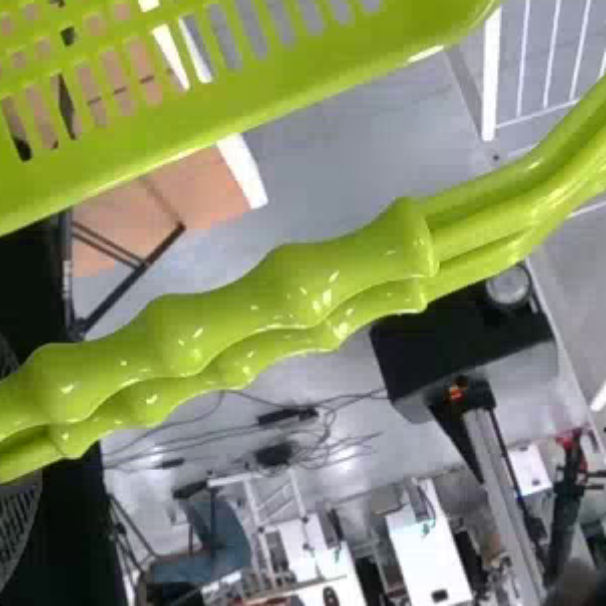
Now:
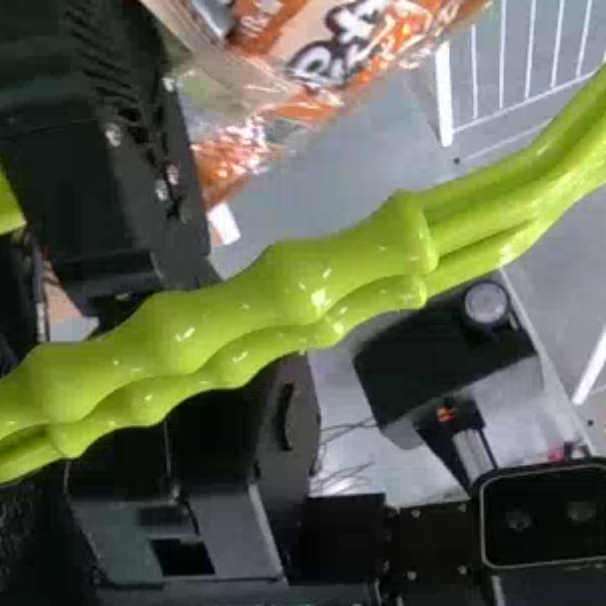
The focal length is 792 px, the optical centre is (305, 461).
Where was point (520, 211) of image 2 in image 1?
moved
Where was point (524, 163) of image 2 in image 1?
moved
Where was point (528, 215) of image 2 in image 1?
moved
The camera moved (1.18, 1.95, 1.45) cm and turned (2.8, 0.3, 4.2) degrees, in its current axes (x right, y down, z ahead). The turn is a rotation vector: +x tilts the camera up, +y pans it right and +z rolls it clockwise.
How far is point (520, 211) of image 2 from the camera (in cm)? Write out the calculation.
Same point in image 1: it moved, so can't triangulate
Depth: about 11.3 cm
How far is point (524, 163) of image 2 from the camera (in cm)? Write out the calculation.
Same point in image 1: it moved, so can't triangulate
Depth: about 11.2 cm
